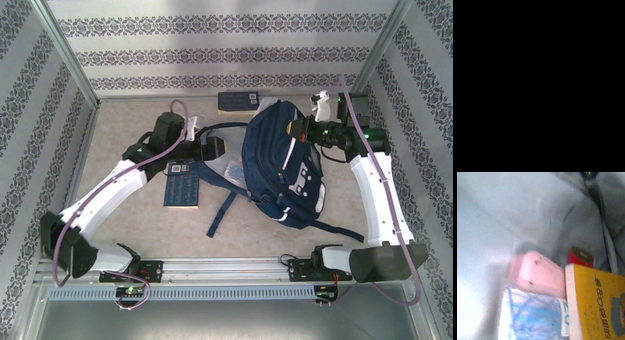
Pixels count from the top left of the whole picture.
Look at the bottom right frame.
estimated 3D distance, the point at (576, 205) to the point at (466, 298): 8.6 inches
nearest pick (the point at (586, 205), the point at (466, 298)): the point at (466, 298)
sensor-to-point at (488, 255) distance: 9.7 inches
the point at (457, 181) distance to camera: 9.9 inches
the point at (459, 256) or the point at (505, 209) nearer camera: the point at (459, 256)
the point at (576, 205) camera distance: 14.0 inches
